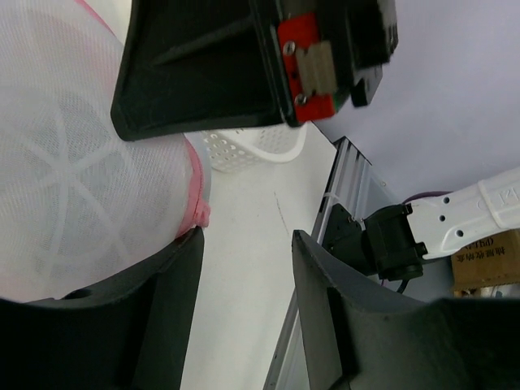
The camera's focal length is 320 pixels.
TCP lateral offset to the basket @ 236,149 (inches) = 0.8 to the left
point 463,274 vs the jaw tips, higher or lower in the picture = lower
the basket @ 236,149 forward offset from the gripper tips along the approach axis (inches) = 6.8
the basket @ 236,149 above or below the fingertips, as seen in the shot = above
